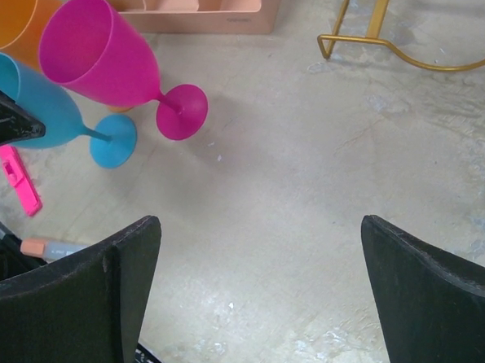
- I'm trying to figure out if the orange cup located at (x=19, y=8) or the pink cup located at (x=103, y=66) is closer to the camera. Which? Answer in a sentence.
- The pink cup is nearer.
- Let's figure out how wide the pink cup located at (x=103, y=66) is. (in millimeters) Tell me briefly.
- Roughly 73mm.
